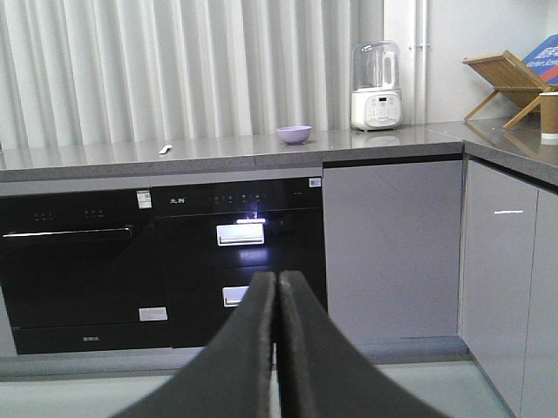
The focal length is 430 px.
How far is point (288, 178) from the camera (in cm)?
144.3
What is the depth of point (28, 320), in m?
1.587
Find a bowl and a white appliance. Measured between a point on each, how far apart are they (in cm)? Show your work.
Bowl: pixel (291, 135), depth: about 155.4 cm
White appliance: pixel (377, 91), depth: about 177.8 cm
Gap across the image: about 41.2 cm
Depth gap = 177.8 - 155.4 = 22.4 cm
Distance = sqrt(gap across the image^2 + depth gap^2) = sqrt(41.2^2 + 22.4^2) = 46.9 cm
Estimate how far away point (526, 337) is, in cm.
110.3
